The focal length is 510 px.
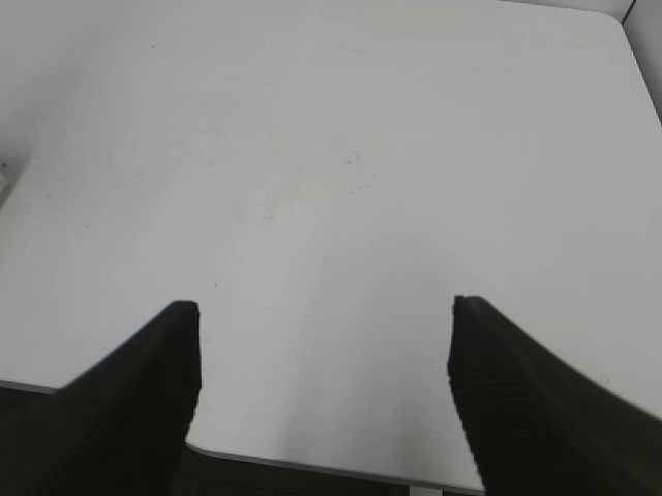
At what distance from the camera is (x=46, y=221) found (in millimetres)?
421

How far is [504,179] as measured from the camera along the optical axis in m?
0.480

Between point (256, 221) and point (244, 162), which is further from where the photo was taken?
point (244, 162)

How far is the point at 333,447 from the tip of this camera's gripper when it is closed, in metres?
0.237

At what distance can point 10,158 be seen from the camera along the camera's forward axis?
460 millimetres

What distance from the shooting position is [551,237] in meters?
0.442

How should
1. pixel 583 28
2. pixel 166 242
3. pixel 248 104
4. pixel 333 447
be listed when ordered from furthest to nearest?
1. pixel 583 28
2. pixel 248 104
3. pixel 166 242
4. pixel 333 447

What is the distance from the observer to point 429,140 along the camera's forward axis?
50.7 cm

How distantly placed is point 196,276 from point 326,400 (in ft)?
0.458

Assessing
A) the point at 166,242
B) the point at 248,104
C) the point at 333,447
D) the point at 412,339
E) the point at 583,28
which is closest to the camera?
the point at 333,447

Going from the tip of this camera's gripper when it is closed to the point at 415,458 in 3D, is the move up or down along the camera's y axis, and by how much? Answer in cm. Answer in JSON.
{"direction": "down", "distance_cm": 12.1}

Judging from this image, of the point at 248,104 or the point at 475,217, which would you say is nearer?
the point at 475,217

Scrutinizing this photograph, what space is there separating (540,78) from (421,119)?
163 millimetres

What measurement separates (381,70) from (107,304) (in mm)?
374

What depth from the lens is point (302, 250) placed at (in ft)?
1.371

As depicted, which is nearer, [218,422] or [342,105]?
[218,422]

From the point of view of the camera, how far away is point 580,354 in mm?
377

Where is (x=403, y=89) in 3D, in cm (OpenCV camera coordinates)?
(7.7, -15.2, 55.2)

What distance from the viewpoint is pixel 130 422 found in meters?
0.081

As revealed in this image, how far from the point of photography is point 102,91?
1.711ft

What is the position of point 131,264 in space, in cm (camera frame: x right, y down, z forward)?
(-15.8, 2.7, 40.1)

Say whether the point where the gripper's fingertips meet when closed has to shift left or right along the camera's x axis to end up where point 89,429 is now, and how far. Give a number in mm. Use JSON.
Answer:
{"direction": "left", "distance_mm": 32}

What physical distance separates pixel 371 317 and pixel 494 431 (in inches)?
11.41

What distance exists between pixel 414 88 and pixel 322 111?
0.358 feet

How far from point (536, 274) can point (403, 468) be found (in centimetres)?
19.2

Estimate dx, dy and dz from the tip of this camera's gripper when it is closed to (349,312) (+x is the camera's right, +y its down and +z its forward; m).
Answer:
(0.013, 0.038, 0.266)

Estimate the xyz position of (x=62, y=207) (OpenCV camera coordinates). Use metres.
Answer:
(-0.228, -0.019, 0.430)
